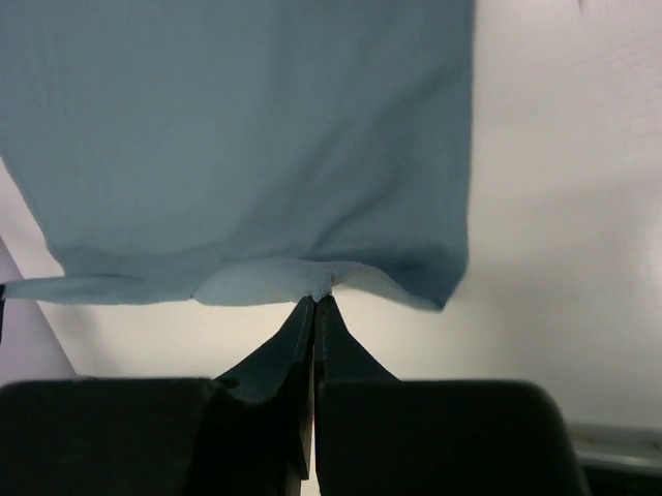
closer to viewer pixel (155, 255) vs the cloth at pixel (238, 133)	The cloth at pixel (238, 133)
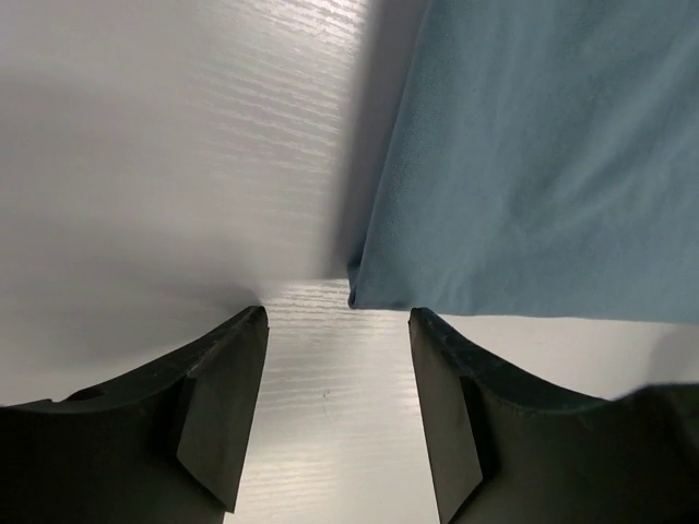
closer to viewer the t-shirt at pixel (524, 153) vs pixel (154, 138)	Pixel (154, 138)
